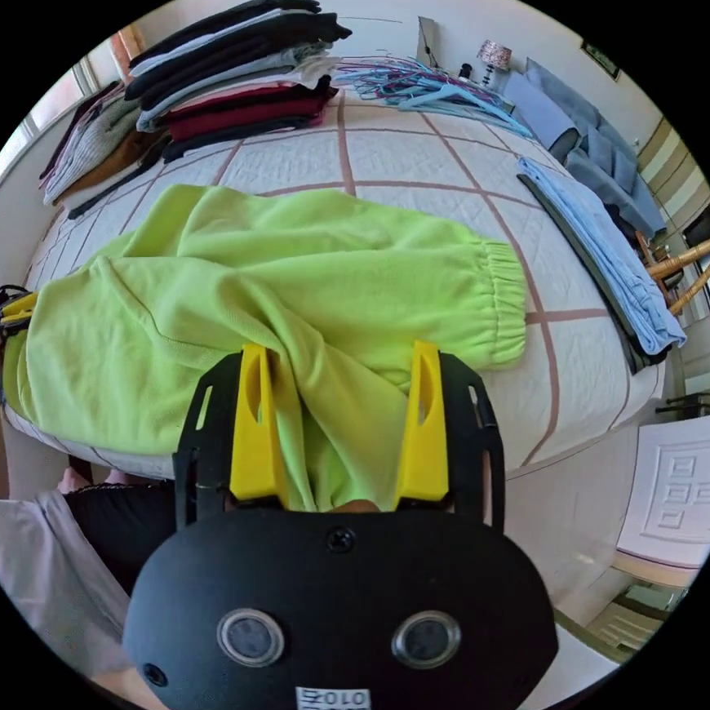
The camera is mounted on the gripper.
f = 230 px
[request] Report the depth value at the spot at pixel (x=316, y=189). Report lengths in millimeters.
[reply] About 202 millimeters
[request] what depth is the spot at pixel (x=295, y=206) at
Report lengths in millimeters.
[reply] About 175 millimeters
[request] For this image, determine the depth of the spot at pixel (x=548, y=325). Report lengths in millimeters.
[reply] About 168 millimeters
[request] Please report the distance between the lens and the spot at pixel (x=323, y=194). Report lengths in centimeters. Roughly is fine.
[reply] About 18 centimeters
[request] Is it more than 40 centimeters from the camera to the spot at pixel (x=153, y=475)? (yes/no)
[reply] No
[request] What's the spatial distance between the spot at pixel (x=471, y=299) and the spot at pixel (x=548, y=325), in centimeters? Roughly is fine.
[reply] About 10 centimeters
